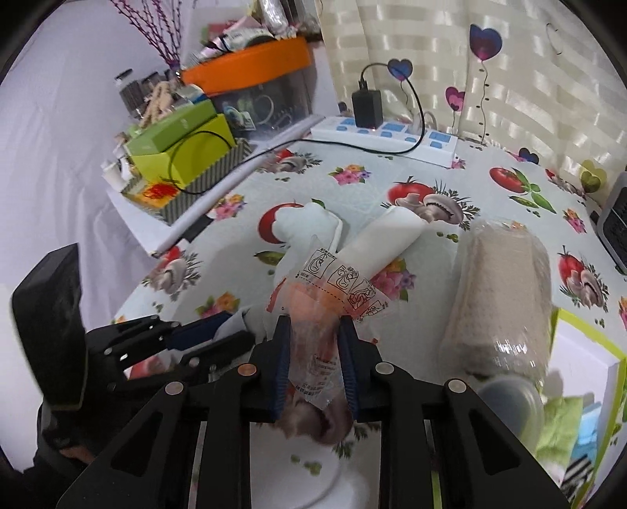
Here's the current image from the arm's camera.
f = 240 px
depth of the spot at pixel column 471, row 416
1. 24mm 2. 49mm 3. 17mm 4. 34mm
2
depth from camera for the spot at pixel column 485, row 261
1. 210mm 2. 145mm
2
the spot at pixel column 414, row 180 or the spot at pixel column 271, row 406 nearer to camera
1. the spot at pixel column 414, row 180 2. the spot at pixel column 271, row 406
2
